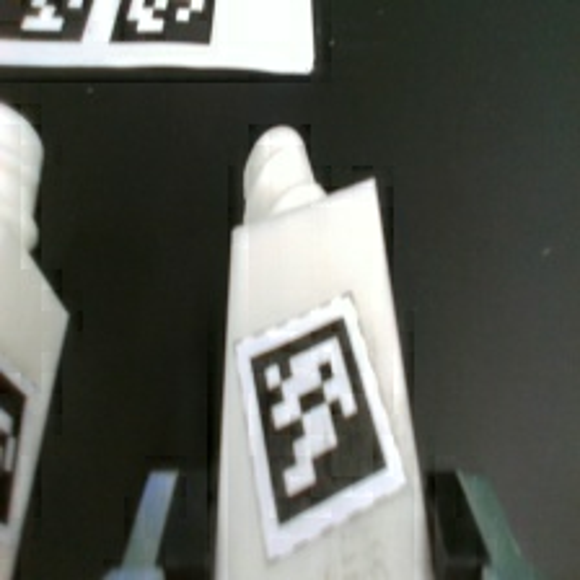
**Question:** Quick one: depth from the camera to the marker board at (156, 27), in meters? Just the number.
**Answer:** 0.199

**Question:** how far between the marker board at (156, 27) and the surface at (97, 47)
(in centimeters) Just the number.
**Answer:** 2.8

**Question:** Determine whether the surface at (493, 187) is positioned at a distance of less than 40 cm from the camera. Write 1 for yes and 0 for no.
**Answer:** 1

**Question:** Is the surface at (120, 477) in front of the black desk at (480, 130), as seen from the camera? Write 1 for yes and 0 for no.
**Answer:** 1

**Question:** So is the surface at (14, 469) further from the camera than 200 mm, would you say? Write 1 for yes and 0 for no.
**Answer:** 0

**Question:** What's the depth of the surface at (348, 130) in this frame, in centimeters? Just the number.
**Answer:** 17.5

